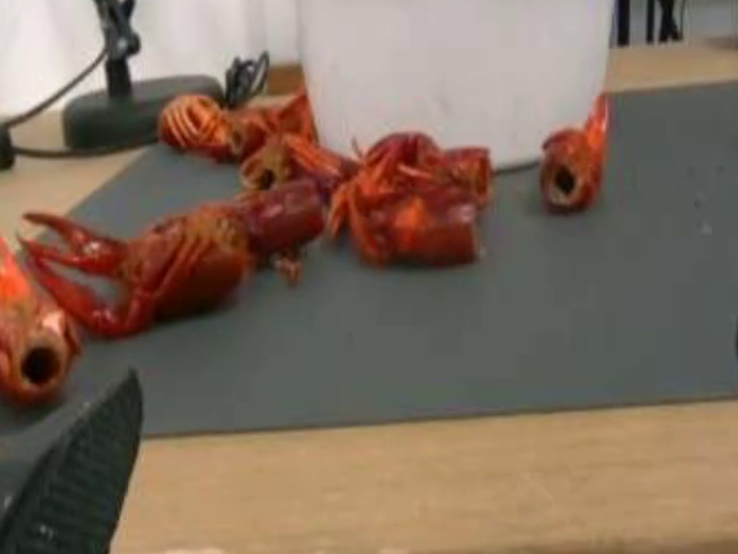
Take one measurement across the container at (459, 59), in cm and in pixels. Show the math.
Physical span ≈ 17.8 cm
Edges: (305, 75), (606, 44)
Span in the image = sqrt((606 - 305)^2 + (75 - 44)^2) = 303 px
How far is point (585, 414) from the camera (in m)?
0.20
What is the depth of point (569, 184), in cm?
35.1
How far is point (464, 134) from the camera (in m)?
0.40
